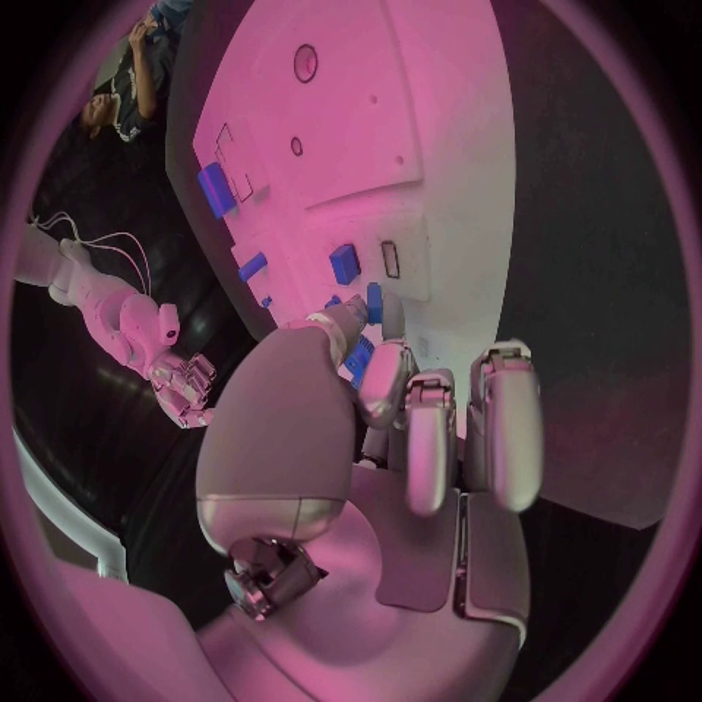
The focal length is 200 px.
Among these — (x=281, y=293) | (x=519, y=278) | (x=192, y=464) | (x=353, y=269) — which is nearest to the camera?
(x=519, y=278)

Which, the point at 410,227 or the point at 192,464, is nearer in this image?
the point at 410,227

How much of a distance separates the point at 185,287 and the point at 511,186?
1059 mm

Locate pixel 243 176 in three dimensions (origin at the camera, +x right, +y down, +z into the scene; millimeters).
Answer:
(-112, -142, 154)

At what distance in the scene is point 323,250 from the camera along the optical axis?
0.604 ft

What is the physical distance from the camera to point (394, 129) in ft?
0.288

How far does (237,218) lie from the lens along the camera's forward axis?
0.796ft

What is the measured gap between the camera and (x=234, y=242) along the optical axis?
298 mm

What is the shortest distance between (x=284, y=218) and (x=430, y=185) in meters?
0.153

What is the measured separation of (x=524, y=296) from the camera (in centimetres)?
10.7

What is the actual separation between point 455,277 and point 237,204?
27.7 centimetres

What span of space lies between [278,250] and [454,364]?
0.228m

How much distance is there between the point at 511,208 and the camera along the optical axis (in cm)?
8.3

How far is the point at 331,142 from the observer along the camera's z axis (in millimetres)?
110

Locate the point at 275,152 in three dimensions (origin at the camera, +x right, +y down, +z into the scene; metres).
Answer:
(-0.071, -0.144, 0.138)

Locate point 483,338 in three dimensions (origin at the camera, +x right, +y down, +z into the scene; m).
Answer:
(0.106, -0.009, 0.144)

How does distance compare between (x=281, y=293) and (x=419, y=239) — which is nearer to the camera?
(x=419, y=239)

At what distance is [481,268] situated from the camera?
0.115 m

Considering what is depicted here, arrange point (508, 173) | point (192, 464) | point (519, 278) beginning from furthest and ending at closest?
1. point (192, 464)
2. point (519, 278)
3. point (508, 173)

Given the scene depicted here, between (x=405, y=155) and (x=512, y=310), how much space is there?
112mm

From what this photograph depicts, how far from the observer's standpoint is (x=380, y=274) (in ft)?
0.528

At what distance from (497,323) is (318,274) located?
180 millimetres

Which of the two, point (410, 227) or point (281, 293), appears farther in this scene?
point (281, 293)
